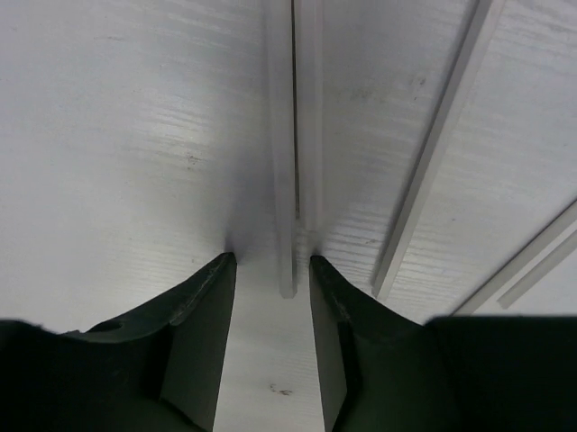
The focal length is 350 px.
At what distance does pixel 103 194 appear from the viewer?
0.426ft

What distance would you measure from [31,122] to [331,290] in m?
0.11

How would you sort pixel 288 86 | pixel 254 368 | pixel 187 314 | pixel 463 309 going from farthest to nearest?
pixel 254 368, pixel 463 309, pixel 288 86, pixel 187 314

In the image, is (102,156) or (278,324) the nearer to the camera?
(102,156)

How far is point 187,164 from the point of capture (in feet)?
0.40

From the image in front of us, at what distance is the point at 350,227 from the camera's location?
136 millimetres

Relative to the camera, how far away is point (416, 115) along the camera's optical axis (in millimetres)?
109

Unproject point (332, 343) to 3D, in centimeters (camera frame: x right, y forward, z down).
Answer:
(1.1, 7.9, 2.8)

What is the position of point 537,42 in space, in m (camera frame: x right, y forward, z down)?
(0.069, 0.095, -0.049)

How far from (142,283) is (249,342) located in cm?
6.3

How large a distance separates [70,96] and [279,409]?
214 millimetres

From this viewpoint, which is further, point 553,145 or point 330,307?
point 553,145

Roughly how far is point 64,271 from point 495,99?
17.9 cm

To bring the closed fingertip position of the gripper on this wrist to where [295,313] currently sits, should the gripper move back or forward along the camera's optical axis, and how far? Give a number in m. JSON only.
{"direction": "forward", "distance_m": 0.020}

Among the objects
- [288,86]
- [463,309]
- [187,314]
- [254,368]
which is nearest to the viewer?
[187,314]

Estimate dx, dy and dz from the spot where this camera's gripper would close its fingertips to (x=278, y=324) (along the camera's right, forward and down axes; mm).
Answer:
(2, 25, 34)

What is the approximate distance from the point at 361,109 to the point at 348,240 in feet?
0.17

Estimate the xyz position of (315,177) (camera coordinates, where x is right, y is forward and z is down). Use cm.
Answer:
(1.1, 12.3, -1.5)

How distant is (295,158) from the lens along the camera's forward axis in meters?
0.12

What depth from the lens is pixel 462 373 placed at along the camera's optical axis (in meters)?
0.03

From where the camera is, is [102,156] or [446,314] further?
[446,314]

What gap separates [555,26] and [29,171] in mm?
170

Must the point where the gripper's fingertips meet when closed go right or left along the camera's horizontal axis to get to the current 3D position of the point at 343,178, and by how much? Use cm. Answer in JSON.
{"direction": "right", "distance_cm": 2.6}

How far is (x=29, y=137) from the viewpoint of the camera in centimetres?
11.6

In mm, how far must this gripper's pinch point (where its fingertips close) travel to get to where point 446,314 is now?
89

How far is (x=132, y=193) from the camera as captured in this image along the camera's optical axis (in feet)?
0.42

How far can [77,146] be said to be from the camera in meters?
0.12
